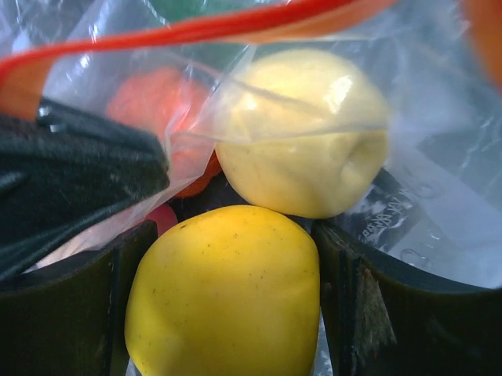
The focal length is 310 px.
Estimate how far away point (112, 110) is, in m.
0.210
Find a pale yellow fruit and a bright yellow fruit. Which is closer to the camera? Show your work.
Pale yellow fruit: at (302, 137), depth ≈ 11.3 cm
Bright yellow fruit: at (223, 298), depth ≈ 9.1 cm
Compare the depths: 9.1 < 11.3
Closer: bright yellow fruit
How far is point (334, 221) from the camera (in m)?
0.184
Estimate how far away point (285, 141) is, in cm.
11.6
